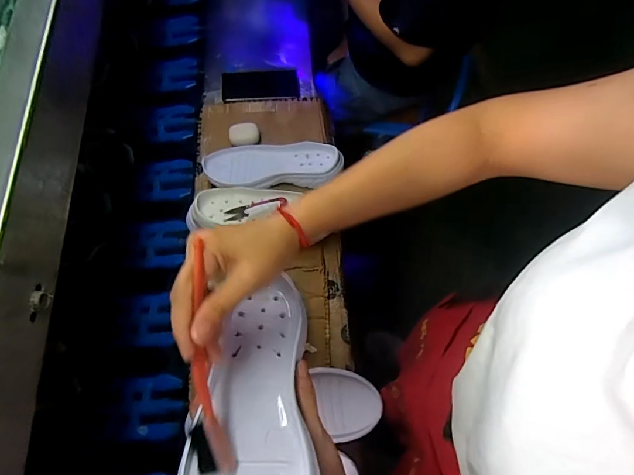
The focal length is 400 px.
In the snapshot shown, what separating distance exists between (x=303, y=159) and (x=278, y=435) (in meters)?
0.52

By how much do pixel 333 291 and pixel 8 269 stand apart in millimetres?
440

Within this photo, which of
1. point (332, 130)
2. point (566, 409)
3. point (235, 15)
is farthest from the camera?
point (235, 15)

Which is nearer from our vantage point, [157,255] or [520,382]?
[520,382]

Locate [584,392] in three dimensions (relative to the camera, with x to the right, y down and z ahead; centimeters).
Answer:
(14.3, 8.3, 21.1)

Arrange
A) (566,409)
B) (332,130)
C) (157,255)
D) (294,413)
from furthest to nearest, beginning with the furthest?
(332,130) > (157,255) > (294,413) > (566,409)

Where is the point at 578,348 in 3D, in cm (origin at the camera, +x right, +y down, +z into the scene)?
(14.5, 6.2, 22.0)

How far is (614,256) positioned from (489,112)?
0.556 ft

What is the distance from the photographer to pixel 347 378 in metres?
0.58

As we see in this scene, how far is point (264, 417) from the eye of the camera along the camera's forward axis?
1.044ft

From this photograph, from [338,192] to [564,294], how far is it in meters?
0.19

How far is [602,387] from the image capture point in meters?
0.20

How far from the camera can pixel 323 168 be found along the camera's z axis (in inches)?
28.16

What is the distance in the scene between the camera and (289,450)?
0.980 feet

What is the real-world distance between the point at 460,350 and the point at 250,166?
1.558 ft

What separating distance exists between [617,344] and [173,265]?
674 mm

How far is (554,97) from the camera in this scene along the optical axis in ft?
1.00

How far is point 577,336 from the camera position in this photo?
22.2 centimetres

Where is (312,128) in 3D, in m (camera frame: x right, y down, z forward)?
(-0.008, -0.214, 0.777)

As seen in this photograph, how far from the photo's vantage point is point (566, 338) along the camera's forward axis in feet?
0.74

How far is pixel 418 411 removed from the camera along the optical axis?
1.596 feet

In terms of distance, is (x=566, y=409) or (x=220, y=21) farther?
(x=220, y=21)

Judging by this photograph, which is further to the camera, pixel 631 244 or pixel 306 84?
pixel 306 84
